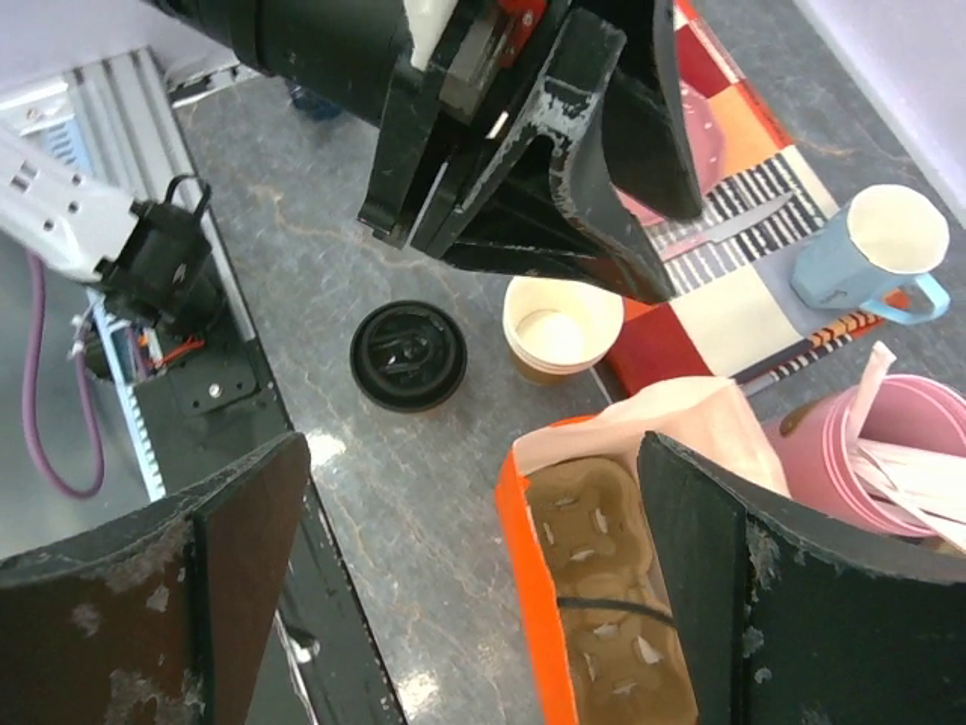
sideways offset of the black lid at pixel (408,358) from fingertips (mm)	50 to the left
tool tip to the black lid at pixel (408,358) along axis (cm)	20.7
